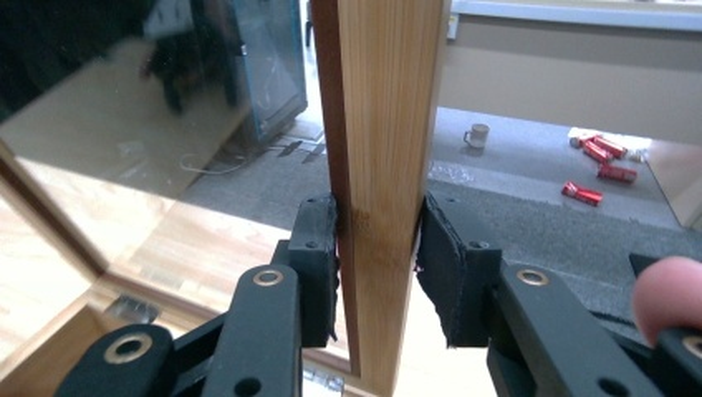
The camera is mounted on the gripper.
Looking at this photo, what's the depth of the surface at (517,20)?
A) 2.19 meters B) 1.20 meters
B
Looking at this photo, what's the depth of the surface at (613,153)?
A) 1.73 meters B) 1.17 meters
A
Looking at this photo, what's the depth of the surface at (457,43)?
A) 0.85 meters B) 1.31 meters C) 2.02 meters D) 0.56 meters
B
